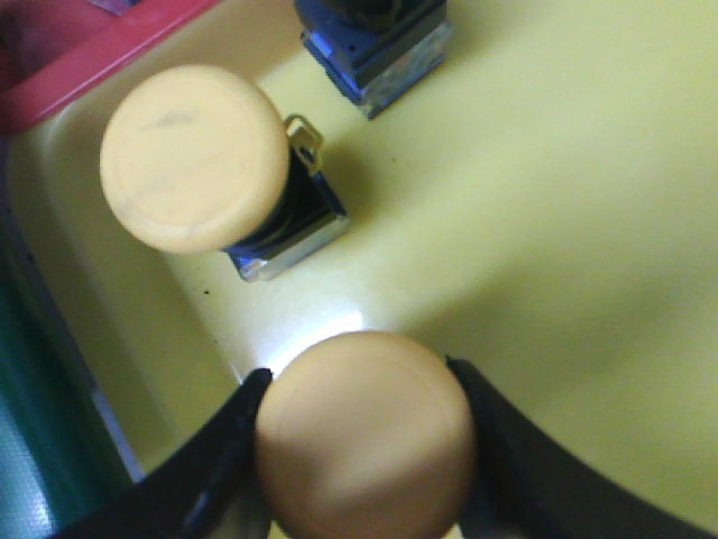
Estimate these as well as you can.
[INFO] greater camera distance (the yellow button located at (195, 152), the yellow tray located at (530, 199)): The yellow tray.
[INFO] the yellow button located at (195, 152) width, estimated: 0.038 m.
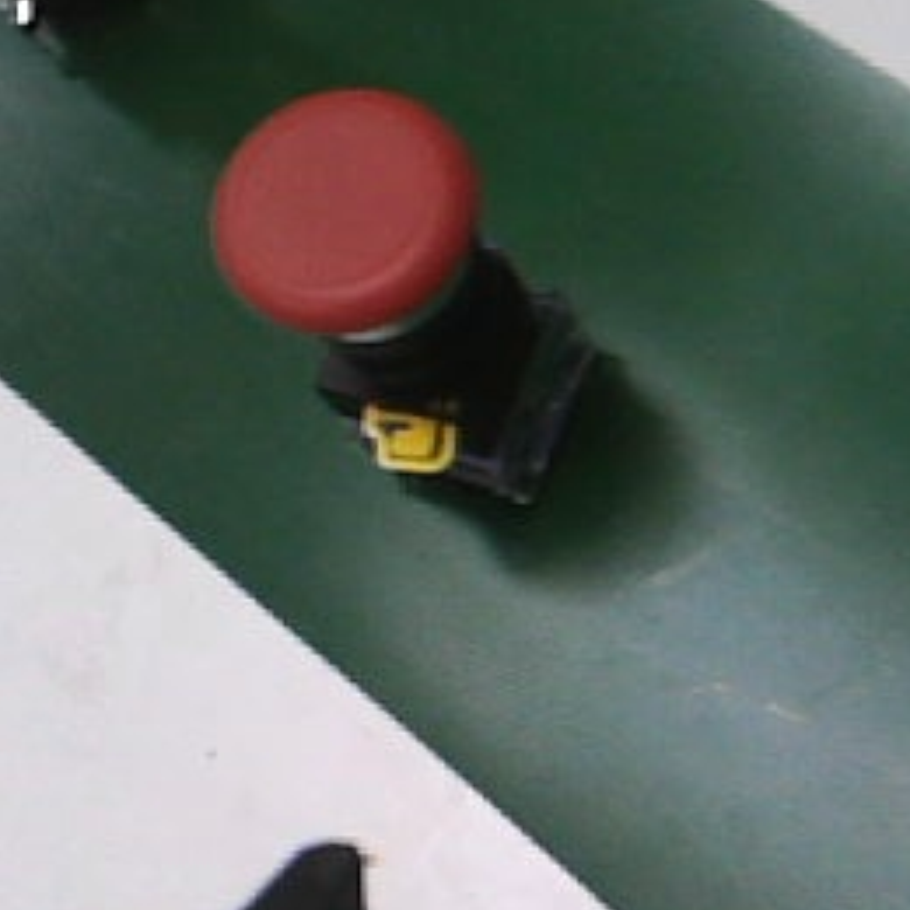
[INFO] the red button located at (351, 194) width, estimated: 0.036 m.
